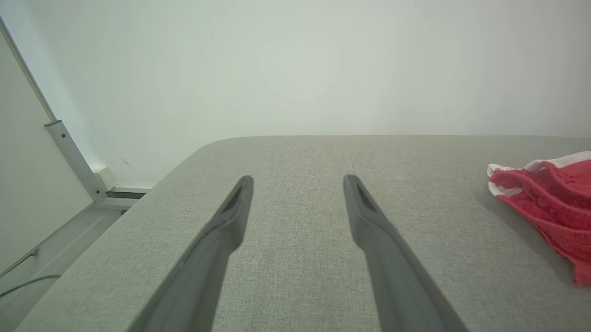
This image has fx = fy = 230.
[request] Need the farther of pixel <302, 223> and pixel <302, 289> from the camera. Format: JSON
[reply] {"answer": "pixel <302, 223>"}
[request] Could you check if pixel <299, 279> is closer to the camera than 300 mm? Format: JSON
[reply] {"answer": true}
[request] Of pixel <76, 45> and pixel <112, 274>, which lies nearer to the camera? Format: JSON
[reply] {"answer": "pixel <112, 274>"}
[request] Straight-line distance, pixel <302, 289> to pixel <76, 45>? Answer in millimetres. Format: JSON
[reply] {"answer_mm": 974}
[request] how far pixel <299, 279> from pixel <302, 223>
Answer in millimetres. Format: JSON
[reply] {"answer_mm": 67}
